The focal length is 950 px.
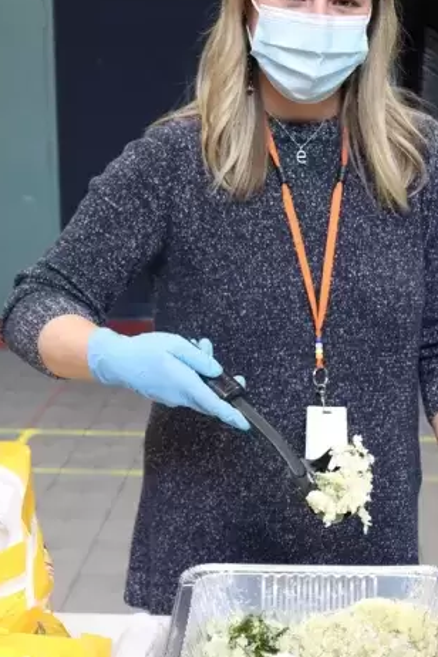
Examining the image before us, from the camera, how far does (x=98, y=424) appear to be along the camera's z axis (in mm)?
4575

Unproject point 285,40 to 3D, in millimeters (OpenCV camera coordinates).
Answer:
(99, -430, 1407)

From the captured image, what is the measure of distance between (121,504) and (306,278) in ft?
8.02

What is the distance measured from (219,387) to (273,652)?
0.35 m

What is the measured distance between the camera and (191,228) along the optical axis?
145cm

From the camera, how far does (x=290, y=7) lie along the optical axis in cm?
143

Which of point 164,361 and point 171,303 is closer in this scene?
point 164,361

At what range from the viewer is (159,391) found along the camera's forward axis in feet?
4.25

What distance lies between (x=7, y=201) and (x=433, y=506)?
3.33 meters

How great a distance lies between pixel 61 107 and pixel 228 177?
4452 mm

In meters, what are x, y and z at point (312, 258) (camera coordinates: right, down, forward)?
(0.14, -0.11, 1.45)

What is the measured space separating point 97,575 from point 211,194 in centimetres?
203

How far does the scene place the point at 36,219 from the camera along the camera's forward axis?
5.76 meters

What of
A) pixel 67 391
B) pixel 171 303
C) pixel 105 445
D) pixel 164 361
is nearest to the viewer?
pixel 164 361

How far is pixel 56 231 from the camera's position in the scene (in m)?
5.82

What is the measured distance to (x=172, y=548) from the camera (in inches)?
59.0

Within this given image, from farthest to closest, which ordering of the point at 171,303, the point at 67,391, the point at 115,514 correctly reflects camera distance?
1. the point at 67,391
2. the point at 115,514
3. the point at 171,303

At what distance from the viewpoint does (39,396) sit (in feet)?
16.5

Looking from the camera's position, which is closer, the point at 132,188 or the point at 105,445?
the point at 132,188

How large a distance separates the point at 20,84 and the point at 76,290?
14.7 feet

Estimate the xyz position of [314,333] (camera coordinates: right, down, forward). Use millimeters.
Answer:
(146, 8, 1439)

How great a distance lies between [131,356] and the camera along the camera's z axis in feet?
4.27

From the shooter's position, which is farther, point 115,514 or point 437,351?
point 115,514
